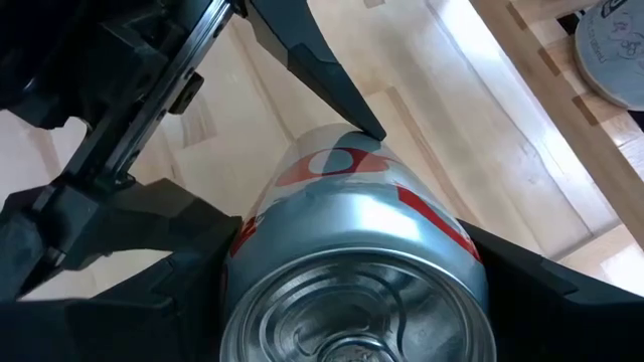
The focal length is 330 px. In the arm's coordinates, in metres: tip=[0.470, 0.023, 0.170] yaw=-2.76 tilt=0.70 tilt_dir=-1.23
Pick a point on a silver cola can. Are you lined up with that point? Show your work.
Silver cola can: at (354, 283)
Going straight down, the gripper lands at: (351, 233)
Error right in the picture ≈ -0.005 m
Error up in the picture ≈ -0.017 m
Picture right, in the arm's axes = (cos(yaw), sin(yaw)) = (cos(-2.76), sin(-2.76)) = (-0.928, -0.372)
Picture up, in the arm's axes = (-sin(yaw), cos(yaw)) = (0.372, -0.928)
Move = error right × picture right + error up × picture up = -0.005 × (-0.928, -0.372) + (-0.017) × (0.372, -0.928) = (-0.002, 0.018) m
Goal = tip + move = (0.470, 0.023) + (-0.002, 0.018) = (0.468, 0.041) m
Distance to move = √((-0.002)² + 0.018²) = 0.018 m
Lined up (within 0.02 m)? 0.018 < 0.02, so yes
